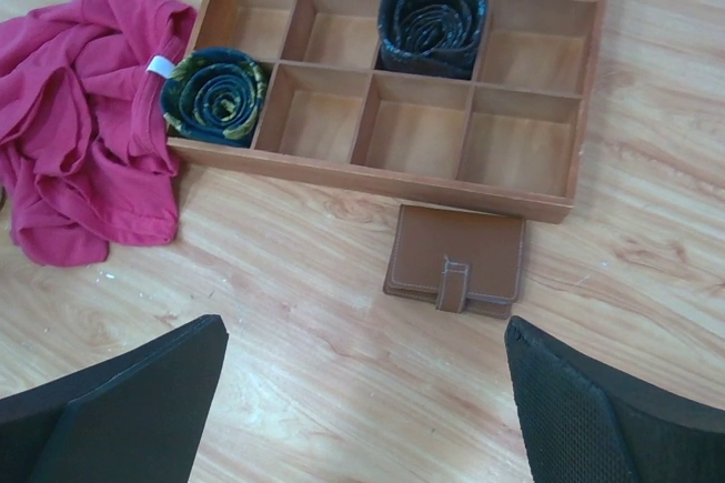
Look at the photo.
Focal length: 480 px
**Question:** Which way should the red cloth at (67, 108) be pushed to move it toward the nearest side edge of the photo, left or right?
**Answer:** Left.

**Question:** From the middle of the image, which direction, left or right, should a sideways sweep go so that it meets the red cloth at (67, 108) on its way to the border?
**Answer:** Left.

